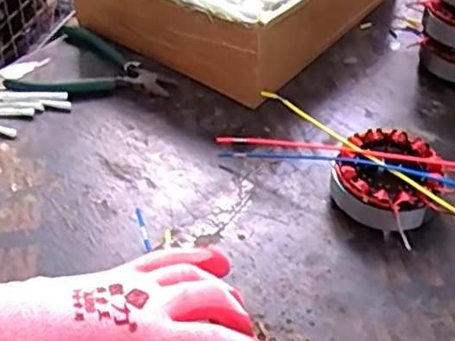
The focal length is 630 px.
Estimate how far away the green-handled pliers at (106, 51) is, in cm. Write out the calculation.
Edges: (19, 79), (168, 97)
Physical span across the view ≈ 14.8 cm
Span in pixels = √((168 − 19)² + (97 − 79)²) = 150 px
Distance = focal length × physical span ÷ span in pixels = 630 × 14.8 ÷ 150 = 62.2 cm
